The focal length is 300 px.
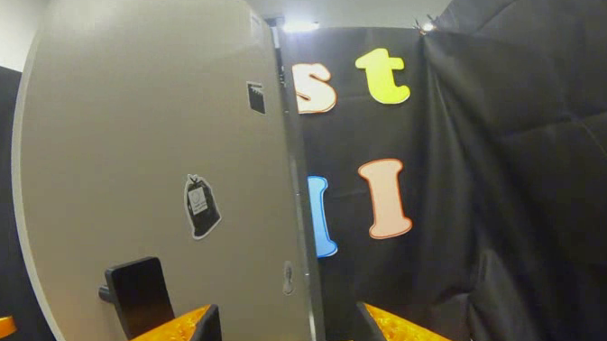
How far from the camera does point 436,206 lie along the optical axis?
1.003 m

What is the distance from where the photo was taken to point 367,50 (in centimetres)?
111.5

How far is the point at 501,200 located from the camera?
0.759 metres

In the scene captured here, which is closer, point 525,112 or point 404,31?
point 525,112

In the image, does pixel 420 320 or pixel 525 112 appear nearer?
pixel 525 112

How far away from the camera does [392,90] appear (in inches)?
42.54

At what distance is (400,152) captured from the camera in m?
1.028

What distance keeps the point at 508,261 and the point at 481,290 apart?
18.6cm

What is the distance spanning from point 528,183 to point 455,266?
47.9 cm

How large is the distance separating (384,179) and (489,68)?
0.576 m

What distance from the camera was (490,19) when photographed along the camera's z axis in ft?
2.085

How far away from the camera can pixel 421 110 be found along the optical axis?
108.2 centimetres

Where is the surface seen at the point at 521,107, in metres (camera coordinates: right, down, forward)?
(0.597, -0.204, 0.605)

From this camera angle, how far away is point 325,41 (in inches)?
43.55

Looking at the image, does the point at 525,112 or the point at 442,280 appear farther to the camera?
the point at 442,280

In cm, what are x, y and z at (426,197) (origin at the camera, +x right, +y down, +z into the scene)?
(46.7, 10.8, 102.3)

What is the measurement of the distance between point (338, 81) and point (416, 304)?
1019 mm

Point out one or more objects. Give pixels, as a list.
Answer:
- small sticker (201, 204)
- cabinet door (138, 154)
- dark handle (138, 294)
